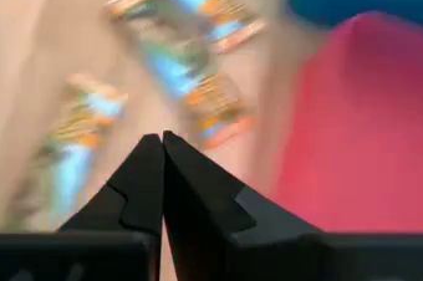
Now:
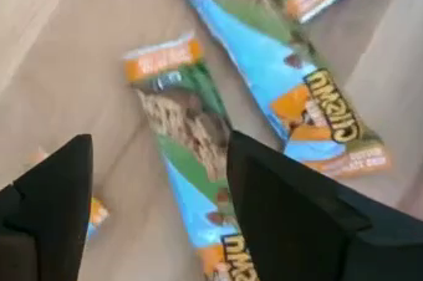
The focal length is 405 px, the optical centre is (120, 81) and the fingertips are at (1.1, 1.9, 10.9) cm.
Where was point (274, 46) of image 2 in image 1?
out of view
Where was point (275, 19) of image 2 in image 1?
out of view
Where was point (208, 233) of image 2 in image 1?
[187, 86]
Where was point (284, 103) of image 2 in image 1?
[206, 6]
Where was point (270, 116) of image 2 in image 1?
[200, 15]
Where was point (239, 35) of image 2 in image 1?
out of view
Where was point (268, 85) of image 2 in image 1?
out of view
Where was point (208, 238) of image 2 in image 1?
[187, 88]
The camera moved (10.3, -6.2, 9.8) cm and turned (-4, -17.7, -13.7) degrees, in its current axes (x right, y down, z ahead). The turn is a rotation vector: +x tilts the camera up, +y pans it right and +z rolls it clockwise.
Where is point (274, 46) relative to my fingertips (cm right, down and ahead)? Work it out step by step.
In image 1: out of view, so can't triangulate
Depth ~ 18.8 cm
Right of the camera = (x - centre x) * depth / focal length = (274 - 120) * 18.8 / 405 = 7.1 cm
Down from the camera = (y - centre y) * depth / focal length = (46 - 81) * 18.8 / 405 = -1.6 cm
From the fingertips = (right, down, depth) - fingertips = (7.1, -1.6, 18.8) - (1.1, 1.9, 10.9) = (6.0, -3.5, 7.9) cm
Is that point where the fingertips would close? no
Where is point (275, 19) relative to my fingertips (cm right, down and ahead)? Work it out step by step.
In image 1: out of view, so can't triangulate
Depth ~ 19.2 cm
Right of the camera = (x - centre x) * depth / focal length = (275 - 120) * 19.2 / 405 = 7.3 cm
Down from the camera = (y - centre y) * depth / focal length = (19 - 81) * 19.2 / 405 = -2.9 cm
From the fingertips = (right, down, depth) - fingertips = (7.3, -2.9, 19.2) - (1.1, 1.9, 10.9) = (6.2, -4.8, 8.3) cm
Is that point where the fingertips would close? no
